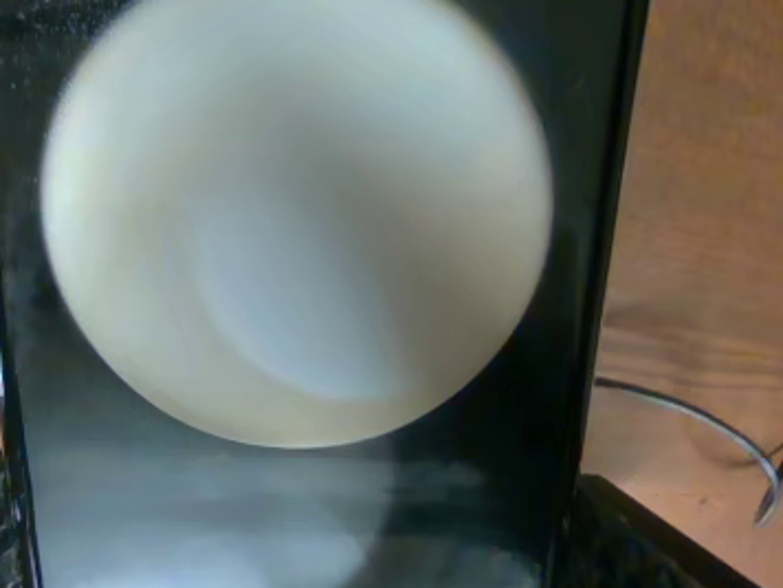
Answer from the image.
If I wanted my jaws lined up with the phone @ column 375, row 545, how far would I slide sideways?
Answer:
Right by 0.010m.
